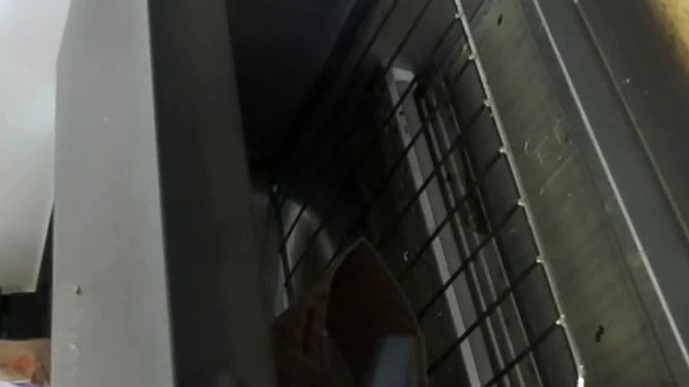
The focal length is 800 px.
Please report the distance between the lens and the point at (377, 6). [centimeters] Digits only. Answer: 41.4
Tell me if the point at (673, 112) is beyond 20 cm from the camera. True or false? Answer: True
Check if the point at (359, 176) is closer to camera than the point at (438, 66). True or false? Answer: False
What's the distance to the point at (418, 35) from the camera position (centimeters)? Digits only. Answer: 39.6
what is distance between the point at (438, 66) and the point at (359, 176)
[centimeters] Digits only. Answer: 8.8
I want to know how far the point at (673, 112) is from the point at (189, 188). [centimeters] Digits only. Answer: 18.5
